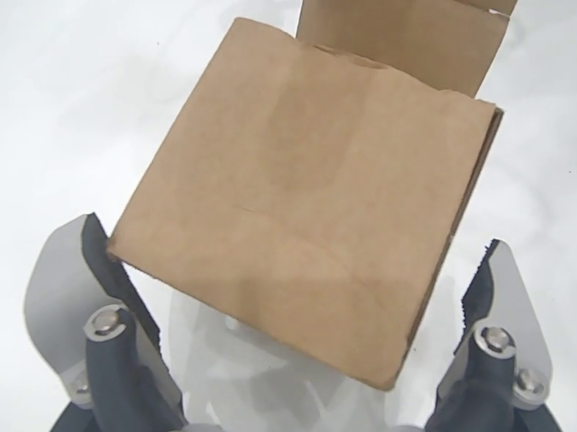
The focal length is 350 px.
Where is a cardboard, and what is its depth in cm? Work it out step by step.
Location: (304, 194)
Opposite edges: (212, 58), (475, 181)
Size in the image = sqrt((475 - 212)^2 + (181 - 58)^2) = 290 px
True size: about 9.2 cm
Distance = focal length * true size / size in the image = 350 * 9.2 / 290 = 11.1 cm
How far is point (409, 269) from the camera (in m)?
0.10
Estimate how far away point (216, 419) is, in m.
0.14
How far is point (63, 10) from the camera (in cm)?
24.9
